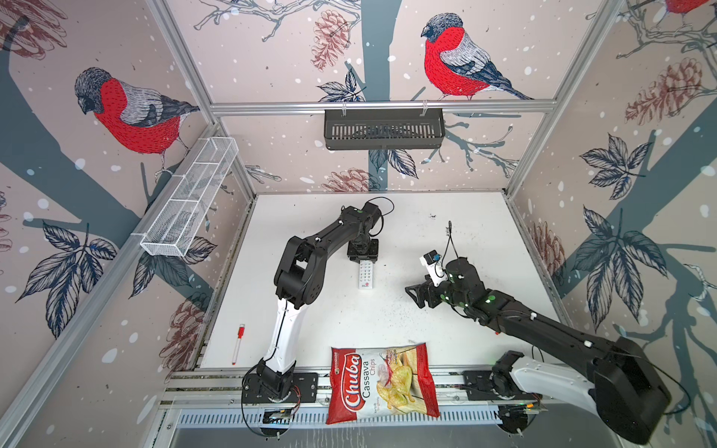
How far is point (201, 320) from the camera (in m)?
0.92
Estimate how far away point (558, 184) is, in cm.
94.9
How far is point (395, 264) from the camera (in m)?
1.00
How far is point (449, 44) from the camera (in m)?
0.85
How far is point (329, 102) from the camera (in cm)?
99.7
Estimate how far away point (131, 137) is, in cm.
67.5
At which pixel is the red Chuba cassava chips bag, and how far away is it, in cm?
(366, 384), 71.4 cm
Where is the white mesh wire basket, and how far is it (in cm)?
(177, 219), 74.9 cm
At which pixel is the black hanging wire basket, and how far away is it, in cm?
(343, 131), 97.3 cm
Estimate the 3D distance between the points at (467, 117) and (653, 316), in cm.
77.6
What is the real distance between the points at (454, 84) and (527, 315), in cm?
76.0
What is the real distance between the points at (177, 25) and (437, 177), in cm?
105.3
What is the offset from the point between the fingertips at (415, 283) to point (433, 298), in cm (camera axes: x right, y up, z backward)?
2.8, -1.6, 10.4
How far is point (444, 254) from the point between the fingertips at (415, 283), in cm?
15.7
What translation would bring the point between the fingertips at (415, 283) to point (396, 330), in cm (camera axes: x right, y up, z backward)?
-6.0, -15.3, -1.1
